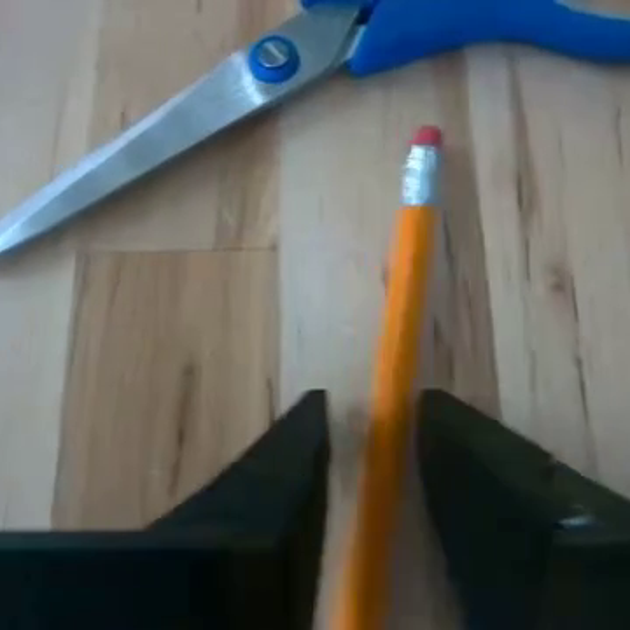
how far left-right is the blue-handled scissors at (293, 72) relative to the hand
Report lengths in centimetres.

left 1.9

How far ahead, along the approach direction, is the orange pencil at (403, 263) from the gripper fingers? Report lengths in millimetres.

18

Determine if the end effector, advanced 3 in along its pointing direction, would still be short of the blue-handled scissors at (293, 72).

no

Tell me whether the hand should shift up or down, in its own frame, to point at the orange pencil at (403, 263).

up

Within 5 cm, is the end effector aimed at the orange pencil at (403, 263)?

yes

